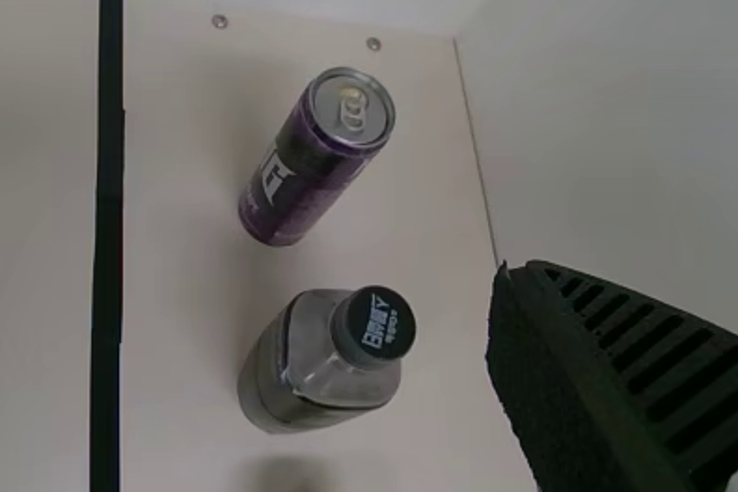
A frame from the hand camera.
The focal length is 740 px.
**Question:** Is the purple energy-drink can located at (338, 125) too wide for fingers limited to a 0.09m opening? Answer yes or no.
**Answer:** No.

**Question:** The bottle located at (321, 368) stays where it is. Does the purple energy-drink can located at (338, 125) need to move up or down in the image to get there?
**Answer:** Down.

